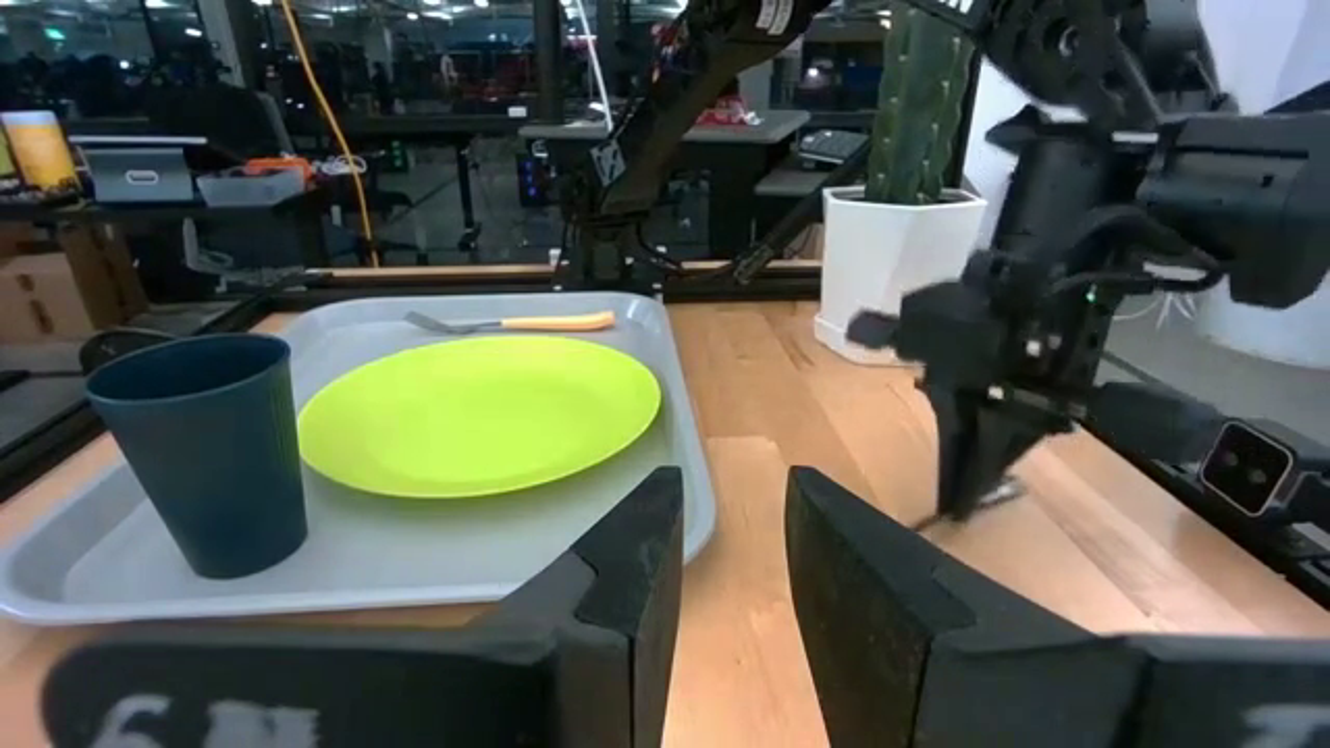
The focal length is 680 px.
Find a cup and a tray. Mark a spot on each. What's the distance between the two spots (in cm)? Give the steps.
Cup: pixel (192, 397), depth: about 28.5 cm
Tray: pixel (395, 551), depth: about 35.4 cm
Difference in the image plane: about 10.2 cm
Depth difference = 35.4 - 28.5 = 6.9 cm
Straight-line distance = sqrt(difference in the image plane^2 + depth difference^2) = sqrt(10.2^2 + 6.9^2) = 12.3 cm
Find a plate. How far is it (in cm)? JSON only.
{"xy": [479, 416], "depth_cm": 48.9}
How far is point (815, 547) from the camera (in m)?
0.085
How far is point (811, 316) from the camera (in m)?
0.701
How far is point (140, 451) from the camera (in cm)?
29.0
